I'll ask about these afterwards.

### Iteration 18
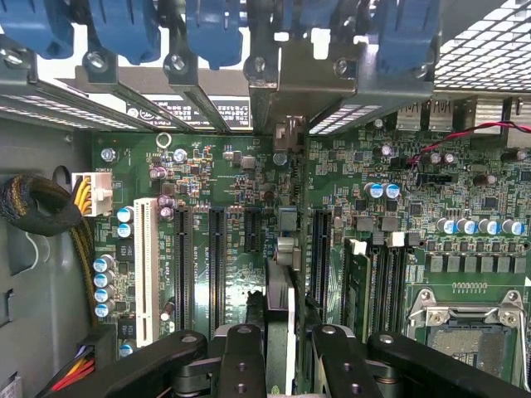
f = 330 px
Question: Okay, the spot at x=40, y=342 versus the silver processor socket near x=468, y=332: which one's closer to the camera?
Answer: the spot at x=40, y=342


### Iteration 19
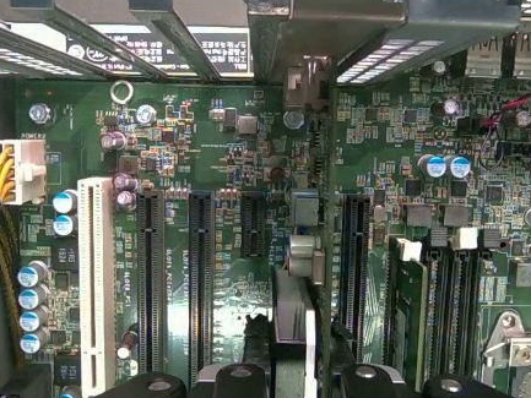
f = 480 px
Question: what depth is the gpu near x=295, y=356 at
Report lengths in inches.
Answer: roughly 5.0 inches

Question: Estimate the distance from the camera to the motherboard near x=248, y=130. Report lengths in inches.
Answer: roughly 7.5 inches

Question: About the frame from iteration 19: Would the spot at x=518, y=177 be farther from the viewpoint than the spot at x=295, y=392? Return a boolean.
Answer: true


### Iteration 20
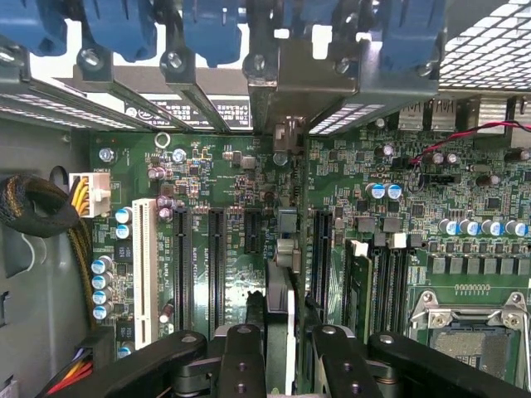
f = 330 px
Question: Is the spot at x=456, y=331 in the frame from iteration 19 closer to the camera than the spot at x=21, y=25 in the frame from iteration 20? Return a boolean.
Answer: false

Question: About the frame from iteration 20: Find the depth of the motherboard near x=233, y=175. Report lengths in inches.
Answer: roughly 7.5 inches

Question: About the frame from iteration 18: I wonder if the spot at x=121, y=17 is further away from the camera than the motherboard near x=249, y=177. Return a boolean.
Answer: false

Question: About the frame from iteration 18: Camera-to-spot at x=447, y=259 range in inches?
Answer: roughly 7.7 inches

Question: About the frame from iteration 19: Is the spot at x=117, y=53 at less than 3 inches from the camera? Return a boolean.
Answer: false

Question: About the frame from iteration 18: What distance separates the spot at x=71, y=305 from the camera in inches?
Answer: roughly 7.2 inches

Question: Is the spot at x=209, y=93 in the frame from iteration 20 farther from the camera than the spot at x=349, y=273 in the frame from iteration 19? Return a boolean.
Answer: false

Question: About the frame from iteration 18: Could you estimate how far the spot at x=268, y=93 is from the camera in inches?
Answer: roughly 3.5 inches

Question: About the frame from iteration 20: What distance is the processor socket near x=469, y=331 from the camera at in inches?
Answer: roughly 7.9 inches

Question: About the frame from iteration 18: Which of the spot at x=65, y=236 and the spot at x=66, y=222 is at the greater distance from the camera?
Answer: the spot at x=65, y=236

